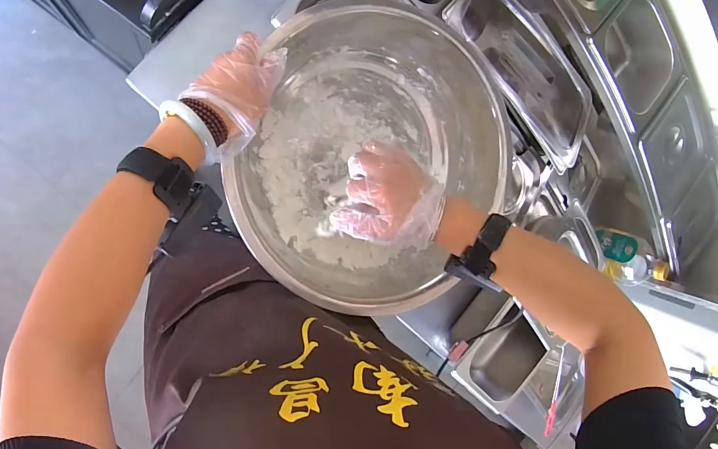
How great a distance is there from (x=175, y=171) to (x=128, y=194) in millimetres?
43

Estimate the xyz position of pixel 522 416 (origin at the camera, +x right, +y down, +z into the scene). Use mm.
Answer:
(357, 385, 711)

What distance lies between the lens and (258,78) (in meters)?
0.324

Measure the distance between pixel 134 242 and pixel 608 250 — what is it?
0.749 m

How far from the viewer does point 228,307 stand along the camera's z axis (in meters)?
0.397

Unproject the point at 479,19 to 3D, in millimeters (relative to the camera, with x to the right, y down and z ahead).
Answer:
(212, -329, 572)

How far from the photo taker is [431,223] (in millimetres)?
383

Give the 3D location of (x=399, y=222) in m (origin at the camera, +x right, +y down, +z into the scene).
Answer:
(0.039, -0.002, 0.387)

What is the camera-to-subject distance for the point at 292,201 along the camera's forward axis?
47.9 centimetres

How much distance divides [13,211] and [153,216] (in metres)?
1.155

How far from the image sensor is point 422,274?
49.2cm

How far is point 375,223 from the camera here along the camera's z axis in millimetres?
400

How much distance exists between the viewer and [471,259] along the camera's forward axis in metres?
0.375

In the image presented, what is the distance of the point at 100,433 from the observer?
0.599ft

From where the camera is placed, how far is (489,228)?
1.177 ft

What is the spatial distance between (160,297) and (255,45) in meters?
0.351
